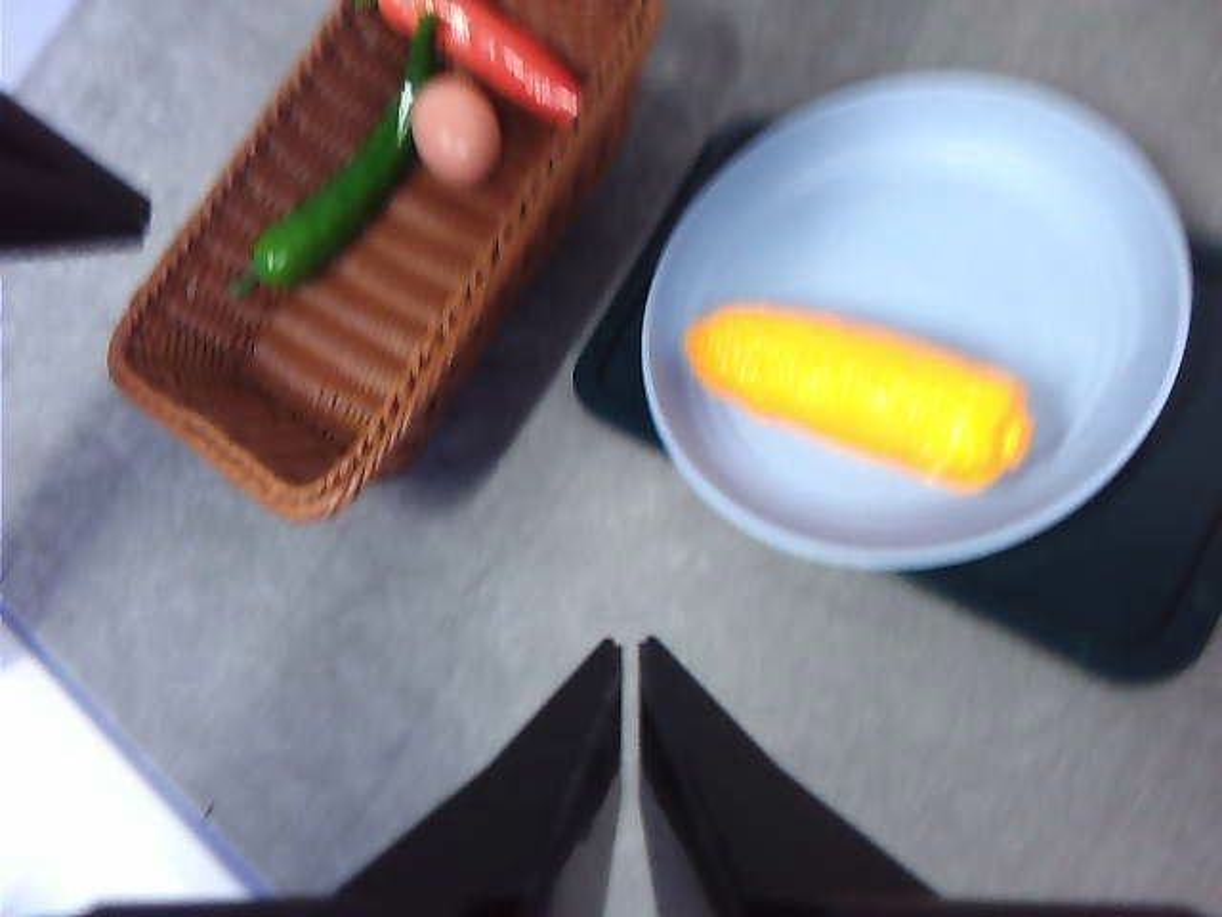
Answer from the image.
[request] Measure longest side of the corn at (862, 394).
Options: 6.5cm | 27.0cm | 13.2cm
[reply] 13.2cm
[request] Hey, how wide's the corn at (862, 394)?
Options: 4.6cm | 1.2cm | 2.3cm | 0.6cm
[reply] 4.6cm
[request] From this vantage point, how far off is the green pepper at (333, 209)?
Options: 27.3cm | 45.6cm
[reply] 45.6cm
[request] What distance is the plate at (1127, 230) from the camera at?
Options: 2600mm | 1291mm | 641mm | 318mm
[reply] 318mm
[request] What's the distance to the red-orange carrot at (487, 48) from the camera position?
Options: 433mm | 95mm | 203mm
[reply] 433mm
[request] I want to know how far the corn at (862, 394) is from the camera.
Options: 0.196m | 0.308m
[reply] 0.308m
